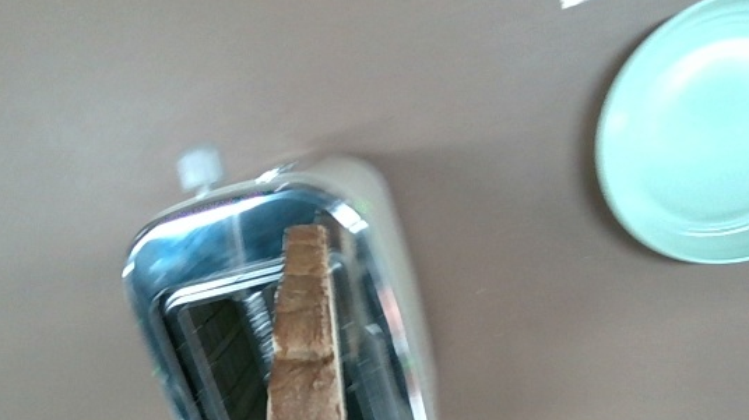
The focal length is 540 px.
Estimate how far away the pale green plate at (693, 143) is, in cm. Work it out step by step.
Actual size ≈ 19.0 cm
Edge pixels: (693, 6), (693, 261)
Size in pixels = 261 − 6 = 255 px
Depth = focal length × actual size ÷ size in pixels = 540 × 19.0 ÷ 255 = 40.2 cm
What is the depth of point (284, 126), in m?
0.45
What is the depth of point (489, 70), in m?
0.42
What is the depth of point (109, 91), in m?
0.46
